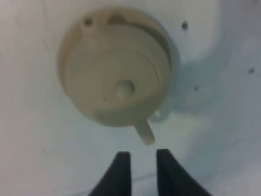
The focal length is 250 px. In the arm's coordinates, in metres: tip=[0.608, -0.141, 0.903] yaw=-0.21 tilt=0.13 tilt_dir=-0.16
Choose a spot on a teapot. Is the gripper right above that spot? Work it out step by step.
Teapot: pixel (116, 77)
Spot straight below the gripper: (119, 101)
Offset right in the image ≈ -0.002 m
Offset up in the image ≈ 0.018 m
Image right, in the arm's axes = (cos(yaw), sin(yaw)) = (cos(-0.21), sin(-0.21)) = (0.978, -0.208)
Image up, in the arm's axes = (-sin(yaw), cos(yaw)) = (0.208, 0.978)
Move = offset right × image right + offset up × image up = -0.002 × (0.978, -0.208) + 0.018 × (0.208, 0.978) = (0.002, 0.018) m
Target = tip + move = (0.608, -0.141) + (0.002, 0.018) = (0.610, -0.123) m
Distance to move = √(0.002² + 0.018²) = 0.018 m
Lined up (within 0.02 m)? 0.018 < 0.02, so yes
